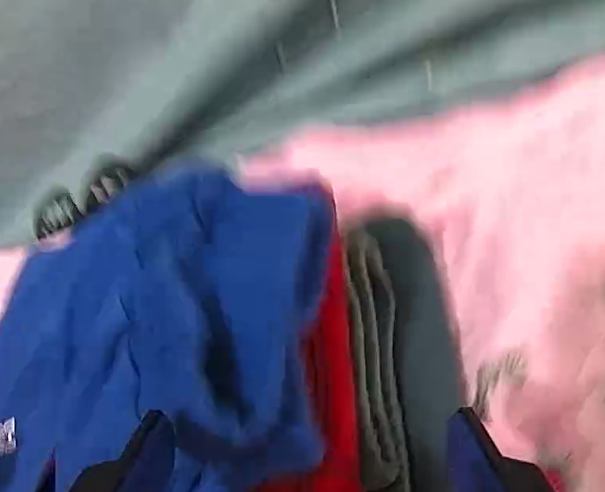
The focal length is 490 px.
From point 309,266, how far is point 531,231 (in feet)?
0.39

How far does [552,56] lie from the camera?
0.27 metres

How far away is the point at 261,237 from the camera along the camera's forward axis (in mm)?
177

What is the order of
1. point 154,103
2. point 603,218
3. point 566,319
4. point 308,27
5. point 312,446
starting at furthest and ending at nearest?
point 154,103
point 308,27
point 603,218
point 566,319
point 312,446

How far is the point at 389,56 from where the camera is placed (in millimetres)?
297

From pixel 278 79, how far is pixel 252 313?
205 millimetres

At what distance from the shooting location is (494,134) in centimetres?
26.1

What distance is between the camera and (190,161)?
1.152 ft

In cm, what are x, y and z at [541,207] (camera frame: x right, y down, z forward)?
(11.8, -2.1, 22.2)

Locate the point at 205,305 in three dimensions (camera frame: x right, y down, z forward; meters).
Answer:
(-0.034, 0.020, 0.167)

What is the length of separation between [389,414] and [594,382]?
84mm

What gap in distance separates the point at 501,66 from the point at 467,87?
2.8 cm

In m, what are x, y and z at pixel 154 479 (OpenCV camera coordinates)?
(-0.034, 0.052, 0.098)

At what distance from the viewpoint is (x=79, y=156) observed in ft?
1.28

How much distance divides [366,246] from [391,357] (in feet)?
0.18

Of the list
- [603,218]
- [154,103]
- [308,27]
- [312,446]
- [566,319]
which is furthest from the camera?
[154,103]

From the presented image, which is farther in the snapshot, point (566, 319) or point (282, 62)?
point (282, 62)

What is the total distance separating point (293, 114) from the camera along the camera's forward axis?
0.33 meters

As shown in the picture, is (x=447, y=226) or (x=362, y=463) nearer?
(x=362, y=463)

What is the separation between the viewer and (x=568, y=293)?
0.19 m

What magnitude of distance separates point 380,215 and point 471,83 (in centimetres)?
12.1

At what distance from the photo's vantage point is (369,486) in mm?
151

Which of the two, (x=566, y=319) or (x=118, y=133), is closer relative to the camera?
(x=566, y=319)
